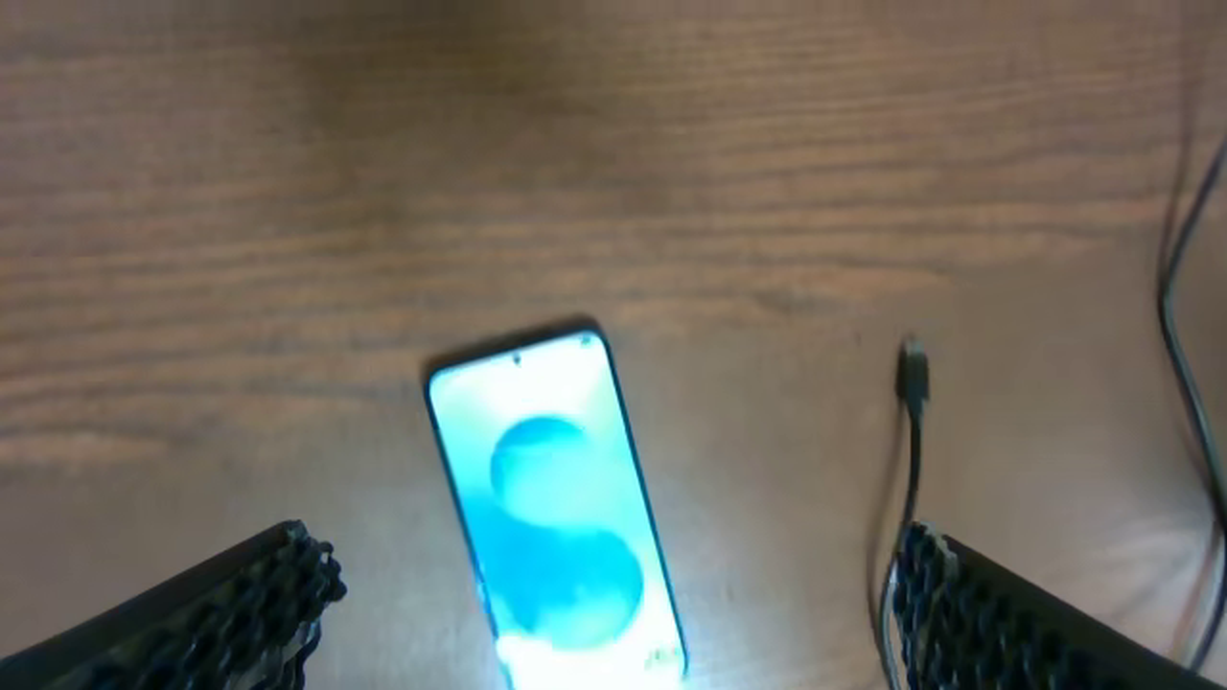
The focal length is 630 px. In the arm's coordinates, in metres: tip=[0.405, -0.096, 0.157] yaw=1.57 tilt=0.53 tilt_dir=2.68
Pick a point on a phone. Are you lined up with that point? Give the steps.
Phone: at (522, 393)
Spot straight below the gripper: (515, 436)
Error right in the picture ≈ 0.003 m
Error up in the picture ≈ 0.016 m
Picture right, in the arm's axes = (cos(yaw), sin(yaw)) = (cos(1.57), sin(1.57)) = (0.001, 1.000)
Picture up, in the arm's axes = (-sin(yaw), cos(yaw)) = (-1.000, 0.001)
Move = error right × picture right + error up × picture up = 0.003 × (0.001, 1.000) + 0.016 × (-1.000, 0.001) = (-0.016, 0.003) m
Goal = tip + move = (0.405, -0.096) + (-0.016, 0.003) = (0.389, -0.093) m
Distance to move = √((-0.016)² + 0.003²) = 0.016 m
Lined up (within 0.02 m)? 0.016 < 0.02, so yes
